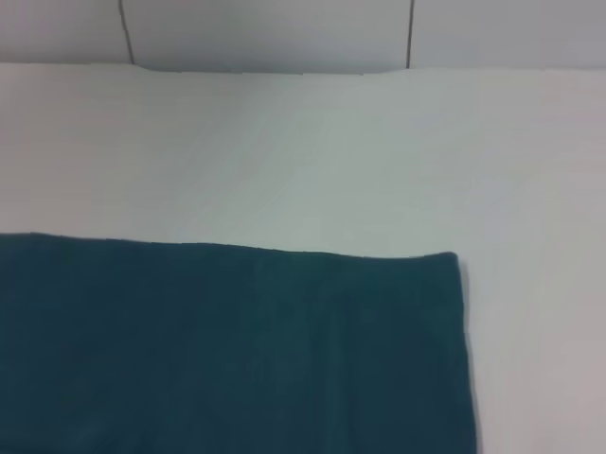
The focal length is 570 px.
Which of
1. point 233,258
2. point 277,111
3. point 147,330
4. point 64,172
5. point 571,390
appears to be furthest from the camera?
point 277,111

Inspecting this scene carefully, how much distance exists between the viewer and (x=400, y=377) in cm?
36.2

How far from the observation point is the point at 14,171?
603 millimetres

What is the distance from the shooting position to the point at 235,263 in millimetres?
462

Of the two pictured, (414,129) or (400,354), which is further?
(414,129)

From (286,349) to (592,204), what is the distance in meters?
0.313

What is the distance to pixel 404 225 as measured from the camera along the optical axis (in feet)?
1.636

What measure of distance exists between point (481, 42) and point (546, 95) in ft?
0.384

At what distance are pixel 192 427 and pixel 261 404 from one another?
42 millimetres

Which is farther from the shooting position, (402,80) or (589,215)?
(402,80)

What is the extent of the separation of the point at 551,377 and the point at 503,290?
0.081 meters

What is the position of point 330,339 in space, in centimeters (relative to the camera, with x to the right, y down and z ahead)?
(1.5, 7.5, 39.1)

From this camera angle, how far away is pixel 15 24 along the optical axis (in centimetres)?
85.1

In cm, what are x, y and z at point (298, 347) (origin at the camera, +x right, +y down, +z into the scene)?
(-0.7, 8.0, 38.6)

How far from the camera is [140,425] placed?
34.4 centimetres

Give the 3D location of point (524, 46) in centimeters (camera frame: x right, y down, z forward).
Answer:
(28.4, -24.1, 76.4)

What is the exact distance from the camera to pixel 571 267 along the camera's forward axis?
17.50 inches

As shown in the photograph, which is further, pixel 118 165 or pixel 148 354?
pixel 118 165

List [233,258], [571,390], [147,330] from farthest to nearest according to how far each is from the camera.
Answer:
[233,258] > [147,330] > [571,390]

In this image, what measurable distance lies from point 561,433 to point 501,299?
0.112 m

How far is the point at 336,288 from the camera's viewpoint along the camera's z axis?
17.00 inches

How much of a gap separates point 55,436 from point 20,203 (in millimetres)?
286

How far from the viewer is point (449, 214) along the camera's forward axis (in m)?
0.510
